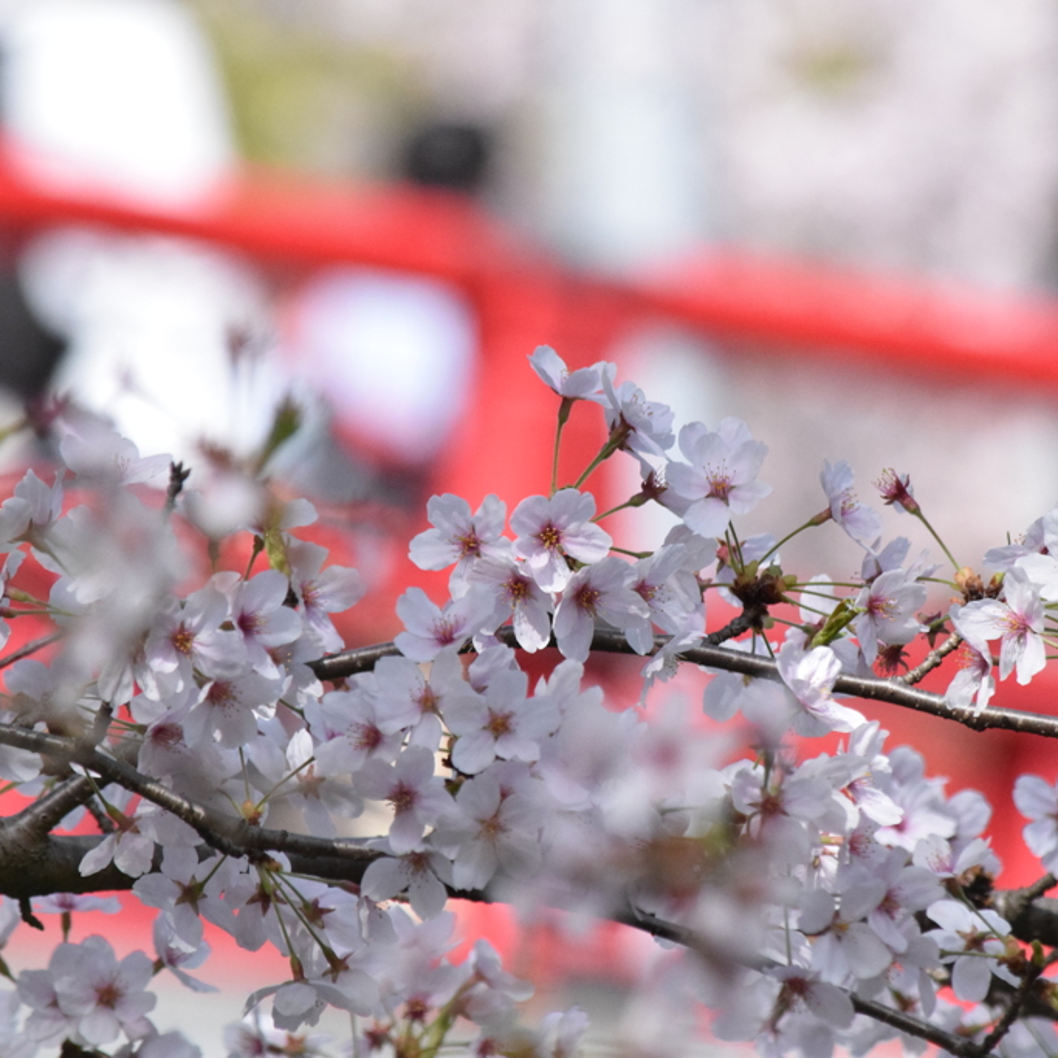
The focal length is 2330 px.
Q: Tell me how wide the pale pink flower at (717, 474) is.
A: 1.4 inches
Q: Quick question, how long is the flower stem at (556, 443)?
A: That's around 1.2 inches.
